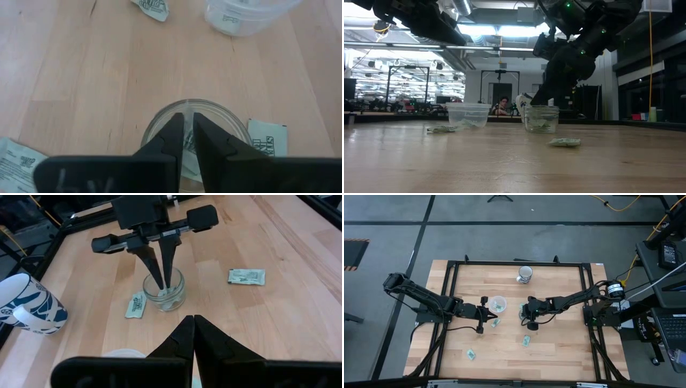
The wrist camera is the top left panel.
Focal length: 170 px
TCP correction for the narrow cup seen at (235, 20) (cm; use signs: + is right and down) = [5, -6]
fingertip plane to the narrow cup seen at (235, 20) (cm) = 9
